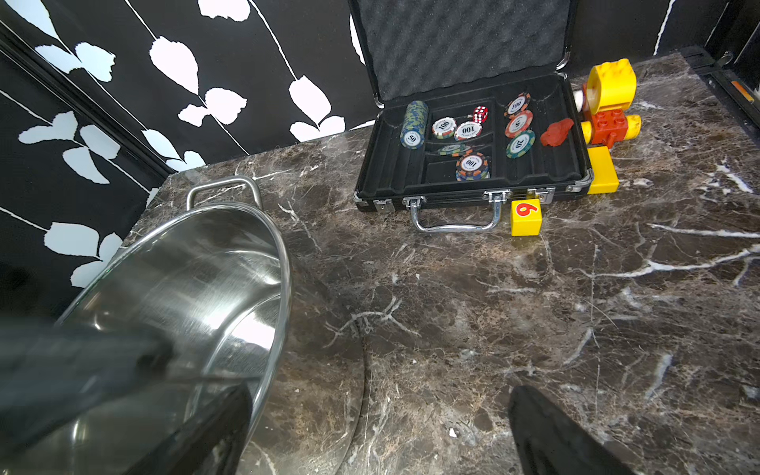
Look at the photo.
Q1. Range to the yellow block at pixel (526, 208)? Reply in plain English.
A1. In this image, the depth of the yellow block at pixel (526, 208) is roughly 29.0 cm.

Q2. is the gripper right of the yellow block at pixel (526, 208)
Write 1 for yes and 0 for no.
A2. 0

